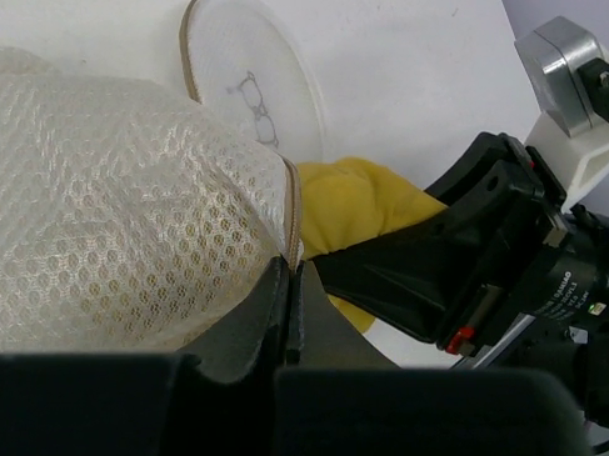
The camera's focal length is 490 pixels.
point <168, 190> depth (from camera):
0.17 m.
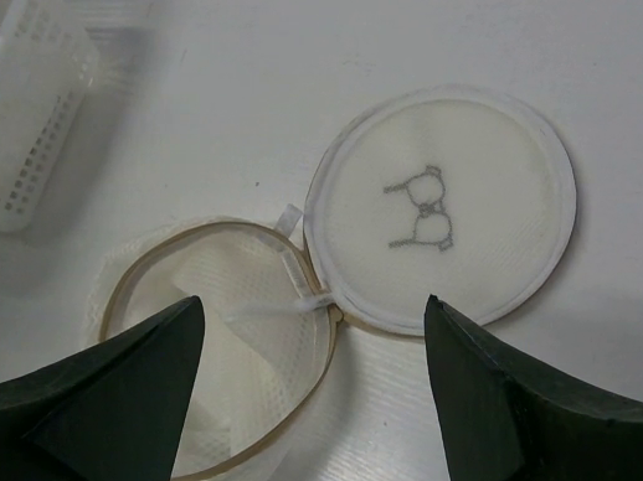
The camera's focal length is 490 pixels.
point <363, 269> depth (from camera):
0.30 m.
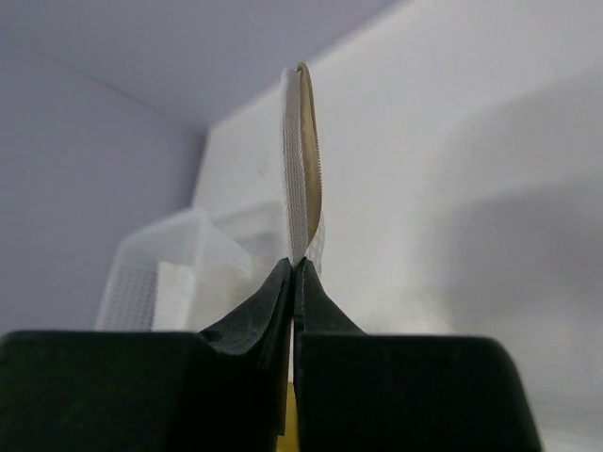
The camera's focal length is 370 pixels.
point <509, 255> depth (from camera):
0.27 m.
